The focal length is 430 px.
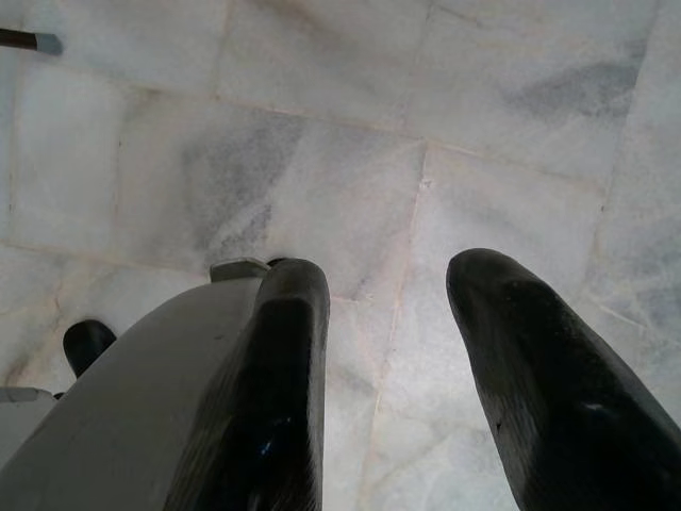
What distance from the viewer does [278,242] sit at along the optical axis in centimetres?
61.7

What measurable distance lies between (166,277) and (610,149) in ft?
2.209

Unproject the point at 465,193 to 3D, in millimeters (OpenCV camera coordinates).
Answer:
(181, -84, 622)

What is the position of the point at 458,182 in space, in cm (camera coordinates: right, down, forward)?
(17.0, -9.9, 62.1)

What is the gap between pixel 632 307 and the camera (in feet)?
2.099

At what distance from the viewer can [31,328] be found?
0.613m

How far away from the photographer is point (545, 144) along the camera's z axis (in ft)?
2.050

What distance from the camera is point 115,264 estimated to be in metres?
0.613

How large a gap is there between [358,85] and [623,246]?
456 mm

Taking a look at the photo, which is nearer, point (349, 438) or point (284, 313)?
point (284, 313)

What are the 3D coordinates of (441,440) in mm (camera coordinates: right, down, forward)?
(148, 279, 634)

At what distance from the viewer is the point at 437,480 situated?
25.02 inches

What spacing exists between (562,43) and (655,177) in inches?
9.51

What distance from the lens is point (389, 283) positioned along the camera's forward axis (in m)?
0.624

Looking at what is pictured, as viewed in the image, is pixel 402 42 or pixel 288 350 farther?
pixel 402 42

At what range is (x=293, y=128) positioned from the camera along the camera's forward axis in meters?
0.609

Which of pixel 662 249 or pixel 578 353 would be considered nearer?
pixel 578 353

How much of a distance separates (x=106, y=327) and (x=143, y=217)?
0.167m

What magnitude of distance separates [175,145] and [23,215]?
9.31 inches

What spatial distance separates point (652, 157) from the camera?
633 mm

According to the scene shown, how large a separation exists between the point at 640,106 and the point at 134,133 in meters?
0.733
